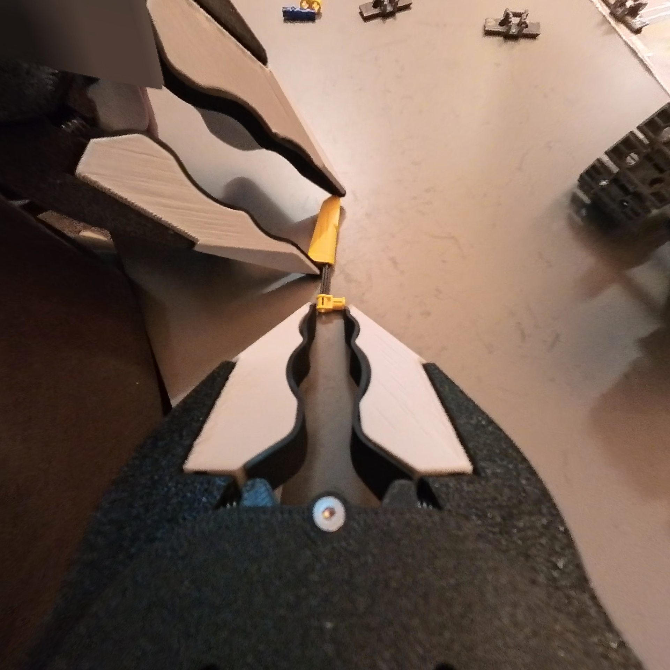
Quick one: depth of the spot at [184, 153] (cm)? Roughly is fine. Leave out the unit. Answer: 18
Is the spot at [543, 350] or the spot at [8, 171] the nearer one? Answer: spot at [8, 171]
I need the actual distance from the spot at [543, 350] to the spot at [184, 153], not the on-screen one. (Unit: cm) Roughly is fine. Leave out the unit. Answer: 25
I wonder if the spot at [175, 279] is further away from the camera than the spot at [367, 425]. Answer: yes
